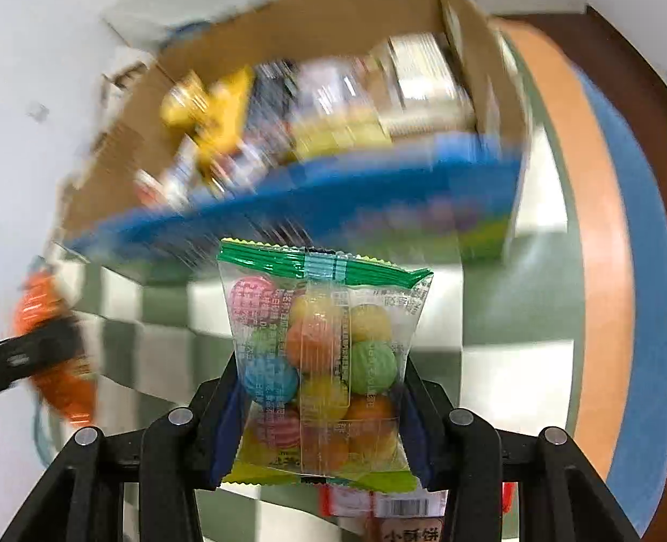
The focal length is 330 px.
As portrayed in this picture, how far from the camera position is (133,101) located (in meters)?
0.278

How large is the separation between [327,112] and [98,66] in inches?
59.55

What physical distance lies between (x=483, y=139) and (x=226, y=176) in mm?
209

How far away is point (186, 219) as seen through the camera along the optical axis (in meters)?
0.169

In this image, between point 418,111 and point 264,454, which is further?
point 418,111

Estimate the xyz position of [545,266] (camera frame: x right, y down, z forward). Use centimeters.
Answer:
(13.6, -0.2, 18.0)

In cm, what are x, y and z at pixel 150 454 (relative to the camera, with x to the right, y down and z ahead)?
(-4.2, 4.3, 6.0)

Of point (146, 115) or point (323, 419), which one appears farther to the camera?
point (146, 115)

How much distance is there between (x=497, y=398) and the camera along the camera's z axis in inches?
6.98

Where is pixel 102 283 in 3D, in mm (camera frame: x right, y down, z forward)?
(-288, 16, 343)

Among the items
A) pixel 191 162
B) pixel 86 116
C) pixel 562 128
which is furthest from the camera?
pixel 86 116

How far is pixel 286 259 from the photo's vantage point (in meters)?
0.100

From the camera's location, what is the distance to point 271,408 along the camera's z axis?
0.340 ft

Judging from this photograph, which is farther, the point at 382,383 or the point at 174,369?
the point at 174,369

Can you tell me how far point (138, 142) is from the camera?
28.9 centimetres

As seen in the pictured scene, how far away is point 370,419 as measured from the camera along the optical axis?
10.4 centimetres

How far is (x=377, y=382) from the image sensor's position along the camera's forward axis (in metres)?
0.101

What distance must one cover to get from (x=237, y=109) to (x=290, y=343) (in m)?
0.263

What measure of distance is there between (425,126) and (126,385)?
0.382 m

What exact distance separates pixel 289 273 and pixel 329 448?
0.063 metres

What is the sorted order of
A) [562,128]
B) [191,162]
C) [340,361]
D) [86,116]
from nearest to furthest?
[340,361], [562,128], [191,162], [86,116]

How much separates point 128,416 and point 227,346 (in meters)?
0.164

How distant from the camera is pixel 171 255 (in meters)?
0.226
